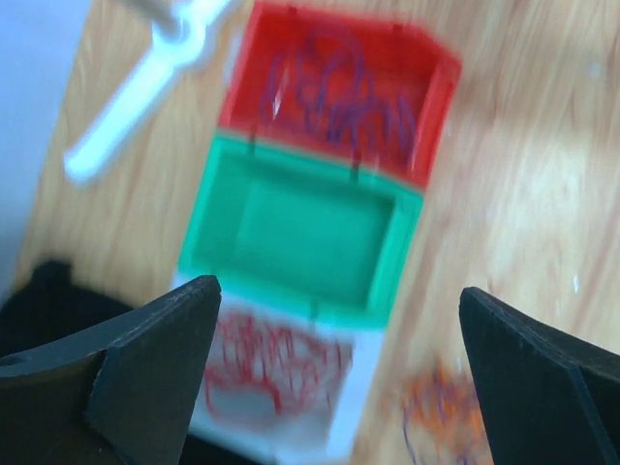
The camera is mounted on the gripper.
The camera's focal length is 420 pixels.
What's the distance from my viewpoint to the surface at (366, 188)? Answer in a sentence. The surface at (366, 188) is at a depth of 32.5 centimetres.
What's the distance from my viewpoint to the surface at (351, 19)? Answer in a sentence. The surface at (351, 19) is at a depth of 32.8 centimetres.
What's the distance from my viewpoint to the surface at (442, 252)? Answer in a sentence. The surface at (442, 252) is at a depth of 37.9 centimetres.
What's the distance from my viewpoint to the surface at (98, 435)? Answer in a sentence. The surface at (98, 435) is at a depth of 8.0 centimetres.
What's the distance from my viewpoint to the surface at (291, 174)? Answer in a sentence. The surface at (291, 174) is at a depth of 39.7 centimetres.
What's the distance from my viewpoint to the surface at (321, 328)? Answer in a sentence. The surface at (321, 328) is at a depth of 32.4 centimetres.
